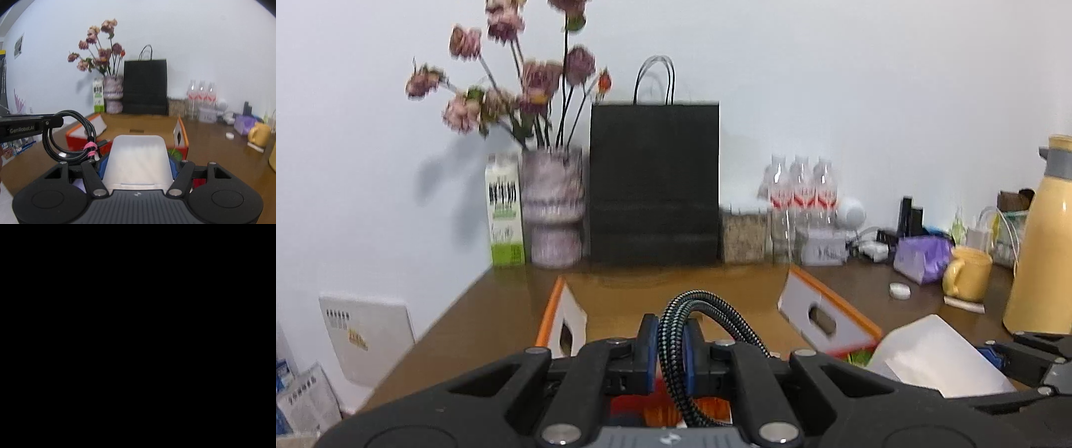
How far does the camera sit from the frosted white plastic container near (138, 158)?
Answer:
about 10.3 cm
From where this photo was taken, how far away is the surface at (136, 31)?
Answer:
about 69.6 cm
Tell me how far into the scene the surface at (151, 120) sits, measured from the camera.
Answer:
about 49.8 cm
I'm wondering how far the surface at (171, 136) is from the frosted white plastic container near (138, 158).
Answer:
about 39.1 cm
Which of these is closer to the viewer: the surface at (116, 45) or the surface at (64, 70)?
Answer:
the surface at (116, 45)
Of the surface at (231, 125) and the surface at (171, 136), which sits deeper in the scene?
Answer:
the surface at (231, 125)
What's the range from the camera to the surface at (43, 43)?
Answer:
about 90.0 cm
